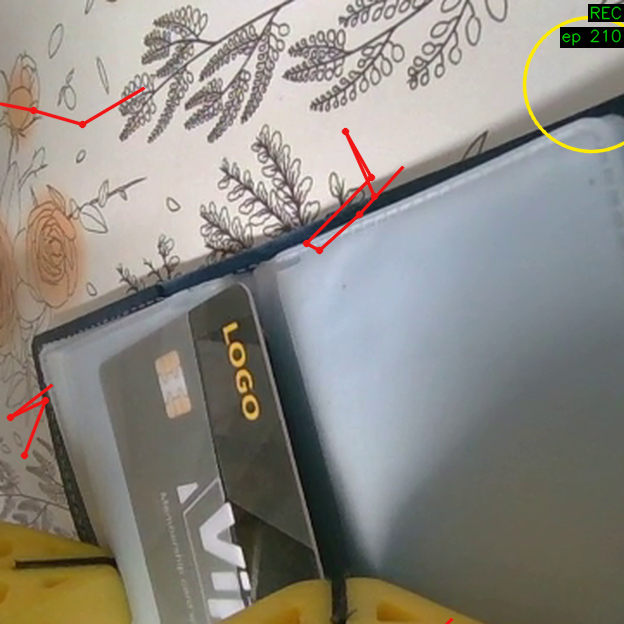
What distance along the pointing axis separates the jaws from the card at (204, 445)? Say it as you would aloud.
Three centimetres.
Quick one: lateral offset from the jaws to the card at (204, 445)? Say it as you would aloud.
Left: two centimetres.
